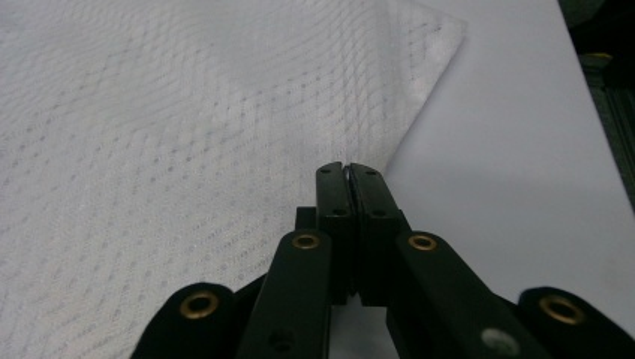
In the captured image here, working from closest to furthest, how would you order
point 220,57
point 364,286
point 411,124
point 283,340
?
point 283,340 < point 364,286 < point 411,124 < point 220,57

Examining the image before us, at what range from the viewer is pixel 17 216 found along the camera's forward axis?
0.11 meters

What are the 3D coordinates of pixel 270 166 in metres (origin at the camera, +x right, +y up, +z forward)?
(-0.017, 0.005, 0.122)

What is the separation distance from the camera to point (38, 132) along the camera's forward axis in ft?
0.44

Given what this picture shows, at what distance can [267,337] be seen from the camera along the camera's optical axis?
4.7 cm

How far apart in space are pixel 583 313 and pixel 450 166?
0.07m

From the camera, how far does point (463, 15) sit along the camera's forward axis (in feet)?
0.55

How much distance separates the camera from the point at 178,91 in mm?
141

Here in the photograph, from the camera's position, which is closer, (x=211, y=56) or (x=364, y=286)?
(x=364, y=286)

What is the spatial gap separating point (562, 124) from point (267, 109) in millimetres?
119

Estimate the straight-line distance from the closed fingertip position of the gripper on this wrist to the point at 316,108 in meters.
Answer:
0.04

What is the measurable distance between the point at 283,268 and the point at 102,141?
109 millimetres

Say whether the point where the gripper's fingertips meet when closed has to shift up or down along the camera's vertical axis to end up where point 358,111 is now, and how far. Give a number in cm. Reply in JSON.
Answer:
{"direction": "up", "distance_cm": 3.5}

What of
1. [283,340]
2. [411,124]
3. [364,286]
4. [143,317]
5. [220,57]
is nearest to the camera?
[283,340]

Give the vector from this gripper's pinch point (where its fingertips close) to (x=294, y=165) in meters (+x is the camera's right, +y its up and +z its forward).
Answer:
(-0.017, 0.012, 0.010)

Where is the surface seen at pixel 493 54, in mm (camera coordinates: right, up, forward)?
(83, 58, 151)

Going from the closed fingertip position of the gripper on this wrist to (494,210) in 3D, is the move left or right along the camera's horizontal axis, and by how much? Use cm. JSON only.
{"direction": "right", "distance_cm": 5.3}

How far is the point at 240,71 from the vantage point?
5.76 inches

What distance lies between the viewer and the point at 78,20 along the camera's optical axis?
0.17 metres

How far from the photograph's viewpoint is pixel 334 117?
13.3 centimetres

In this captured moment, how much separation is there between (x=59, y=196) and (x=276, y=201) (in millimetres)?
80

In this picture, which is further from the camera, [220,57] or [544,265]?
[220,57]

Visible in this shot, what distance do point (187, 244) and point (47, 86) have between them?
109 millimetres

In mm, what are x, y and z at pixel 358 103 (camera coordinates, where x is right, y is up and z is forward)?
(18, 32, 136)

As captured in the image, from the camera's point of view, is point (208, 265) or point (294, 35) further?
point (294, 35)

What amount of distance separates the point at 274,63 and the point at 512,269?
12.3 cm

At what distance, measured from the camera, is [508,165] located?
12.1 cm
